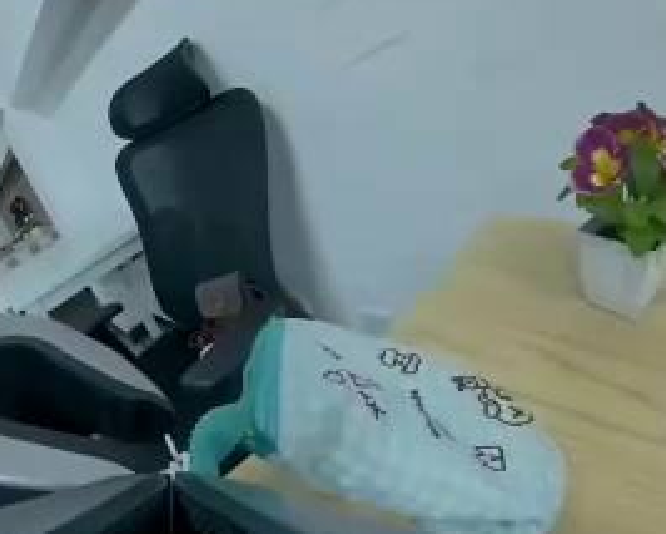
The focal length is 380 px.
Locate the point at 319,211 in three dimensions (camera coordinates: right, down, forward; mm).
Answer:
(-29, -130, 917)

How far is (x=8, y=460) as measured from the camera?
0.08 m

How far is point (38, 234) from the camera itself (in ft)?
7.13

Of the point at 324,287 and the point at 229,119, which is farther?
the point at 324,287

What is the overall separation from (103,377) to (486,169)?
2.173ft

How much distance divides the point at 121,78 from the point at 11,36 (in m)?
0.54

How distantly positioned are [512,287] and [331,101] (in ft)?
1.64

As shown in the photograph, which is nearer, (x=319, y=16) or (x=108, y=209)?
(x=319, y=16)

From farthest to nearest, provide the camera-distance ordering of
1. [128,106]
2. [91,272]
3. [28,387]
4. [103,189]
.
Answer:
1. [103,189]
2. [91,272]
3. [128,106]
4. [28,387]

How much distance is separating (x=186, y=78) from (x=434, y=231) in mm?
618

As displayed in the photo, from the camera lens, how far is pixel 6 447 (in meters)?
0.08

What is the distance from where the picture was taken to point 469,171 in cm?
67.3

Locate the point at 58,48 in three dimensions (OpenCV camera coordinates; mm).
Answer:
(-929, -853, 1035)

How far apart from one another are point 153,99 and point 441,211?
70.5 centimetres

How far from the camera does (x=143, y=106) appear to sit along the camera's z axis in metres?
0.85

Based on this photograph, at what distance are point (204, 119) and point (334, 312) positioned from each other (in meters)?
0.62

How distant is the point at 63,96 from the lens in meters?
1.26

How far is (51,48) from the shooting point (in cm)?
102.1

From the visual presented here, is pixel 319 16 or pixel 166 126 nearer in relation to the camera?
pixel 319 16

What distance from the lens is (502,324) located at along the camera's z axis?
355mm

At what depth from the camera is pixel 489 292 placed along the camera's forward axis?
40.4cm

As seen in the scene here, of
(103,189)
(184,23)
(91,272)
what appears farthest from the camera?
(103,189)

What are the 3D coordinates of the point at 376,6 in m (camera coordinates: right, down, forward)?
(0.098, -0.414, 0.580)
